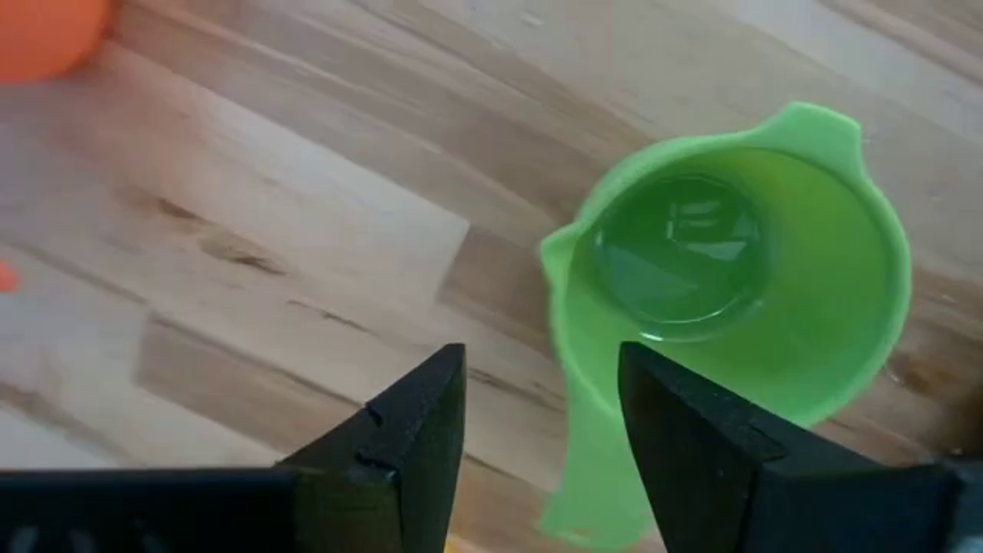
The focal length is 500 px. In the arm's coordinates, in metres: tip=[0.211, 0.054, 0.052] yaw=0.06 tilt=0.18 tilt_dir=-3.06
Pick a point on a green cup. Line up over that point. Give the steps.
Green cup: at (722, 284)
Where the gripper would land: (554, 333)
Offset right in the image ≈ 0.051 m
Offset up in the image ≈ -0.004 m
Image right, in the arm's axes = (cos(yaw), sin(yaw)) = (cos(0.06), sin(0.06)) = (0.998, 0.060)
Image up, in the arm's axes = (-sin(yaw), cos(yaw)) = (-0.060, 0.998)
Move = offset right * image right + offset up * image up = 0.051 * (0.998, 0.060) + (-0.004) * (-0.060, 0.998) = (0.051, -0.001) m
New position = tip + move = (0.211, 0.054) + (0.051, -0.001) = (0.262, 0.053) m
Length of the move = sqrt(0.051^2 + (-0.001)^2) = 0.051 m
Already lined up (within 0.02 m)? 0.051 >= 0.02, so no
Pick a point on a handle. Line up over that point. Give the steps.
Handle: at (576, 460)
Where the gripper would land: (554, 333)
Offset right in the image ≈ 0.008 m
Offset up in the image ≈ -0.042 m
Image right, in the arm's axes = (cos(yaw), sin(yaw)) = (cos(0.06), sin(0.06)) = (0.998, 0.060)
Image up, in the arm's axes = (-sin(yaw), cos(yaw)) = (-0.060, 0.998)
Move = offset right * image right + offset up * image up = 0.008 * (0.998, 0.060) + (-0.042) * (-0.060, 0.998) = (0.011, -0.041) m
New position = tip + move = (0.211, 0.054) + (0.011, -0.041) = (0.222, 0.013) m
Length of the move = sqrt(0.011^2 + (-0.041)^2) = 0.042 m
Already lined up (within 0.02 m)? 0.042 >= 0.02, so no
